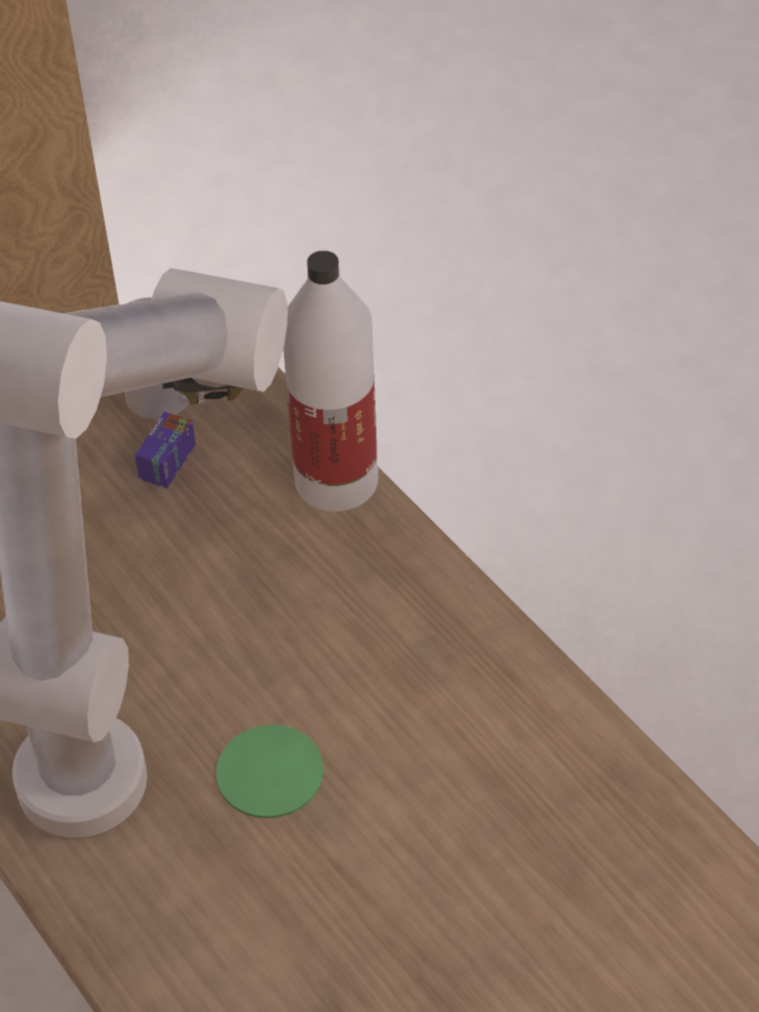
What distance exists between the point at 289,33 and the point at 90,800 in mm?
2160

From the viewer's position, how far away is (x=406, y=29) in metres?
3.606

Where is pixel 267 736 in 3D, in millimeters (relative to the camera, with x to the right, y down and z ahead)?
(-106, 218, 1850)

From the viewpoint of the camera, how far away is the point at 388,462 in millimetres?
2921

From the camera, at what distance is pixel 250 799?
1807 mm

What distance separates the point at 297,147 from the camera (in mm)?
3395

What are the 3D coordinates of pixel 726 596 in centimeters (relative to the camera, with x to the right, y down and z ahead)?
(48.8, 12.7, 274.4)

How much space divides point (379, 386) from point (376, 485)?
986 millimetres

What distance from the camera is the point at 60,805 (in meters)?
1.771

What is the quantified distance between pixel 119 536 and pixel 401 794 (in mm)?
427

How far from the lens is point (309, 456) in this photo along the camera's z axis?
197.7 cm

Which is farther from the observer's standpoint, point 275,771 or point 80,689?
point 275,771

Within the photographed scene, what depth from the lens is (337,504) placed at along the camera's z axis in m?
2.025

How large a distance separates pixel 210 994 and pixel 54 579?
39.5 centimetres

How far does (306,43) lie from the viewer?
3.584 metres

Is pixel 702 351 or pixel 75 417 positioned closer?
pixel 75 417

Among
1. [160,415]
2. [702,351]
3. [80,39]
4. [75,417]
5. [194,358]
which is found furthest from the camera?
[80,39]
